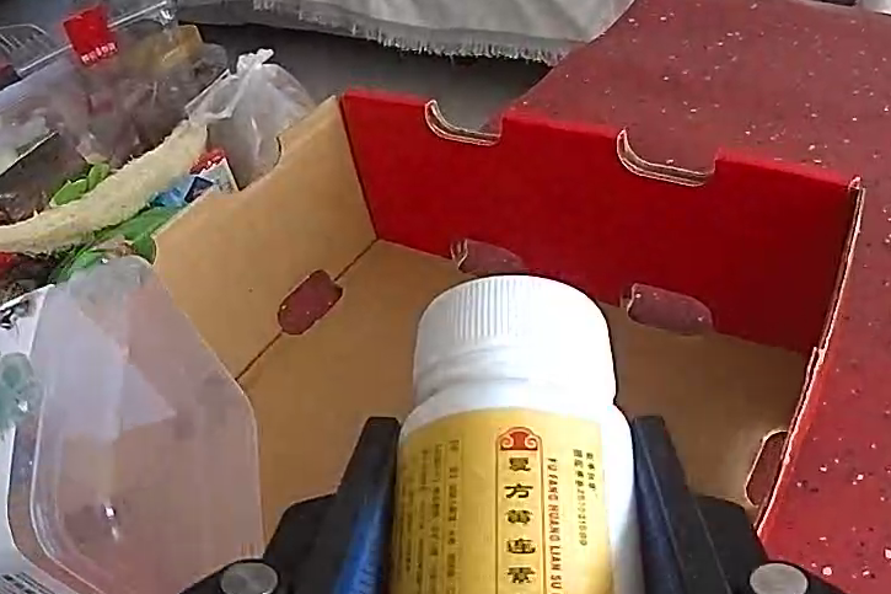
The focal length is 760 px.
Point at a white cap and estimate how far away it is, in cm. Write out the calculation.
Pixel: (525, 326)
Edges: (417, 336), (610, 341)
Apparent span = √((610 - 417)² + (341 - 336)²) = 193 px
Actual span ≈ 2.9 cm
Depth = focal length · actual span / apparent span = 760 · 2.9 / 193 = 11.4 cm
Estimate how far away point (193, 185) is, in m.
0.732
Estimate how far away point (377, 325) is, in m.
0.355
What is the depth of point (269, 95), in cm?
76.7
